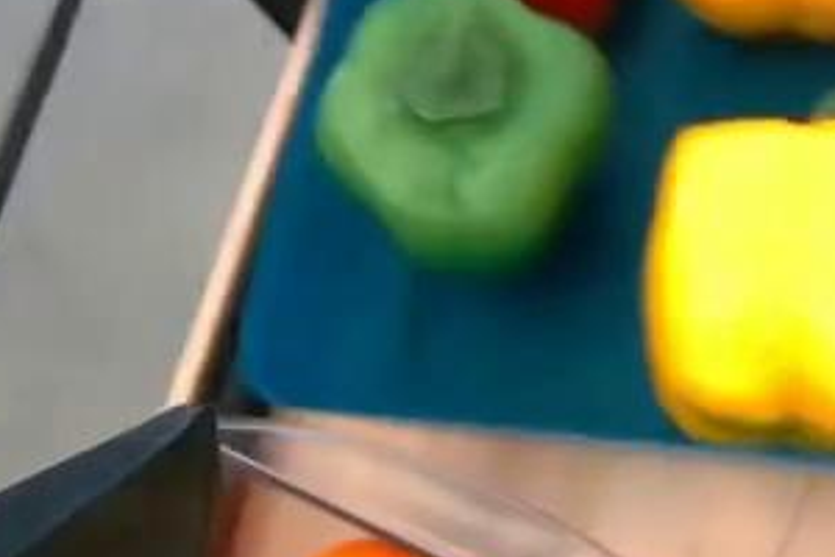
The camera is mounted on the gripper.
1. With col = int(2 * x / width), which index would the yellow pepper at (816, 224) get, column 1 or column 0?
column 1
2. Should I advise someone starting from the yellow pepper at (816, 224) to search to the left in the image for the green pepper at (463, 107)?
yes
